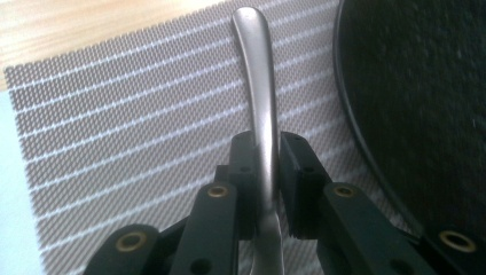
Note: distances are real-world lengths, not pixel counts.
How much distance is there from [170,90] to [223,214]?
78 millimetres

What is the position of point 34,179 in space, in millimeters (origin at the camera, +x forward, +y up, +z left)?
(104, -18, 89)

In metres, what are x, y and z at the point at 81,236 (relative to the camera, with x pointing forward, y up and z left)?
(0.099, -0.040, 0.065)

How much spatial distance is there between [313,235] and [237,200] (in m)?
0.029

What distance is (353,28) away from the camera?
11.0 centimetres

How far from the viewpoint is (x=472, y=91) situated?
11.9 cm

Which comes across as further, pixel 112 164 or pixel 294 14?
pixel 294 14

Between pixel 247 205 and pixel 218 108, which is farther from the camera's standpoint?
pixel 218 108

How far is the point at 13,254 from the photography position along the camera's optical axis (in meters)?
0.096

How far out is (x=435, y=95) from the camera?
115mm

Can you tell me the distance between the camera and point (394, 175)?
9.2 cm

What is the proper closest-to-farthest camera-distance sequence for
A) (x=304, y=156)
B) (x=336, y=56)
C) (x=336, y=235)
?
1. (x=336, y=235)
2. (x=304, y=156)
3. (x=336, y=56)

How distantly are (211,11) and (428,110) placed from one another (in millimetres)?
117

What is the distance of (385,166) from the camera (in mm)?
91

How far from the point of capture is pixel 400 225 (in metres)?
0.098

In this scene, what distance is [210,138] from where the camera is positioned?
114 millimetres

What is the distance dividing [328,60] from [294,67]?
0.019 m

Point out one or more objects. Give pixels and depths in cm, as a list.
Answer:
- placemat (131, 115): 11.5 cm
